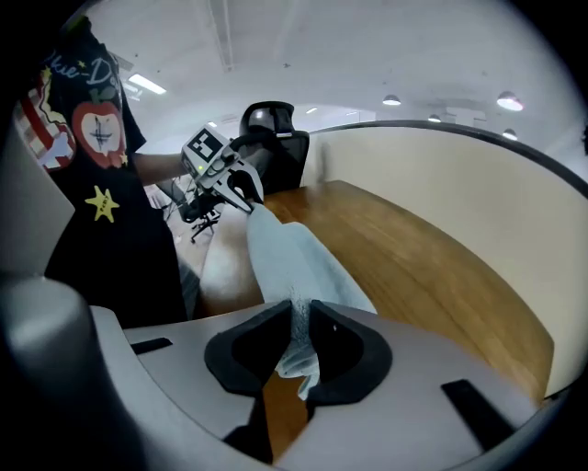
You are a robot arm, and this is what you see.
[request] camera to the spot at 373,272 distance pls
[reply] Roughly 22.6 cm.
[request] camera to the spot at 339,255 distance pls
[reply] Roughly 27.1 cm.
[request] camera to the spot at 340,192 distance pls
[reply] Roughly 54.8 cm.
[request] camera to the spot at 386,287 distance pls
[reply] Roughly 19.8 cm.
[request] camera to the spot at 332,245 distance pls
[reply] Roughly 29.7 cm.
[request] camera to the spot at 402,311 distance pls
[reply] Roughly 16.0 cm.
